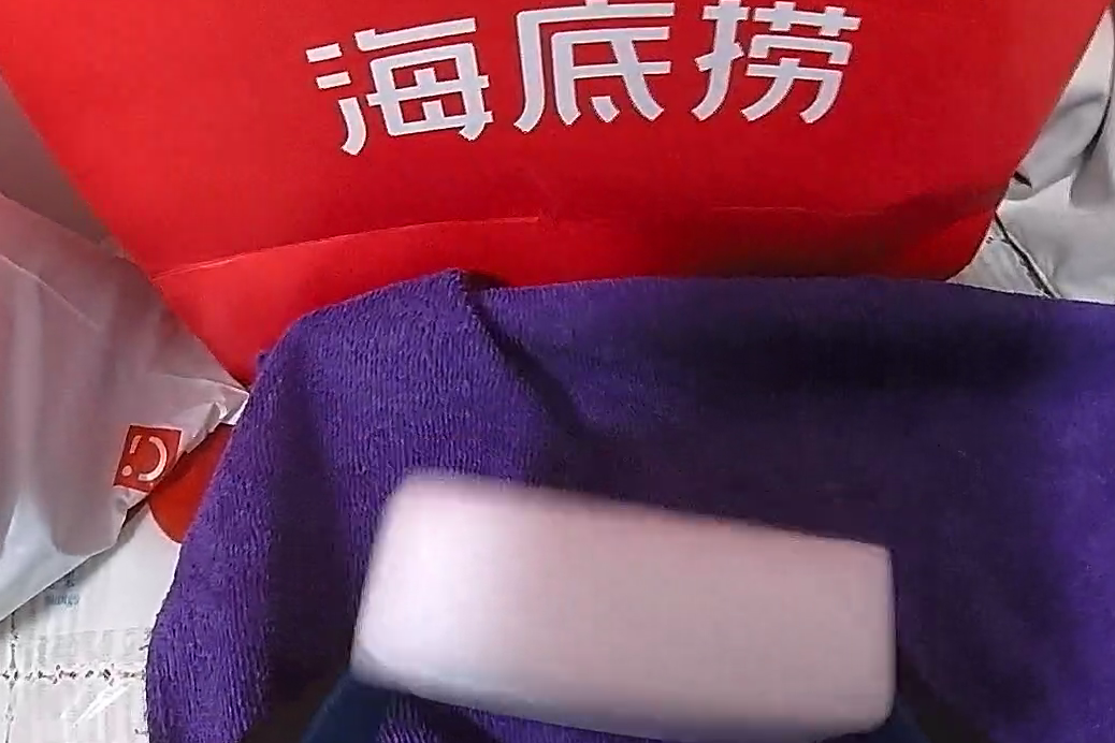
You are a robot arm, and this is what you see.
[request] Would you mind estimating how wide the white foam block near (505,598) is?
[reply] 34 millimetres.
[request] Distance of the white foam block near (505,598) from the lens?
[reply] 92 millimetres.
